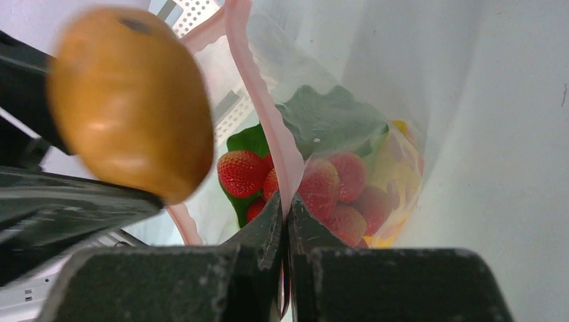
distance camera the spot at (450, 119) roughly 36 cm
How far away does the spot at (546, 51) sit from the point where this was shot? roughly 32 cm
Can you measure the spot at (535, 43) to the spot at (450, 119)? roughly 12 cm
